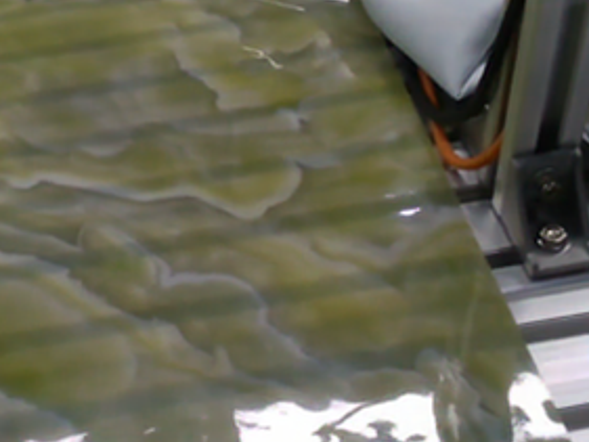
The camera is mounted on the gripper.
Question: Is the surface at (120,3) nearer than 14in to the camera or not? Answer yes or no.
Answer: No.

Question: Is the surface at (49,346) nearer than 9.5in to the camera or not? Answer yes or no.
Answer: No.

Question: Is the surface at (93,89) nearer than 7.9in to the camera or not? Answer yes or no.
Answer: No.

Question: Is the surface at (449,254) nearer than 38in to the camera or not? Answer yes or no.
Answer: Yes.

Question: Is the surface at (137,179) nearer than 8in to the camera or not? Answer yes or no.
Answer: No.

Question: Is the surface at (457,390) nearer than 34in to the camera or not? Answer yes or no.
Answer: Yes.

